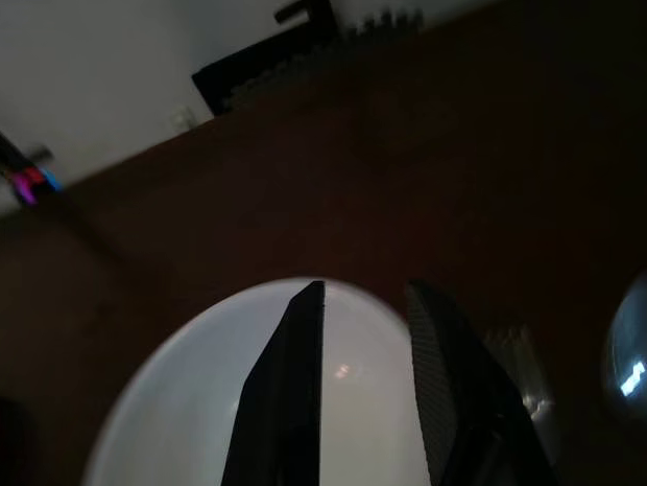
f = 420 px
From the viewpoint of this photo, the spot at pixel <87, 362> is 30 cm away.
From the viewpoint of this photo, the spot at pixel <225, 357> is 20 cm away.
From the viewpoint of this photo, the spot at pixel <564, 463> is 15 cm away.
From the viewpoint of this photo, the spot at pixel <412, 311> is 10 cm away.
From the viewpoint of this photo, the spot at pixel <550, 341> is 18 cm away.
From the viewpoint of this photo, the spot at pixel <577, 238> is 21 cm away.
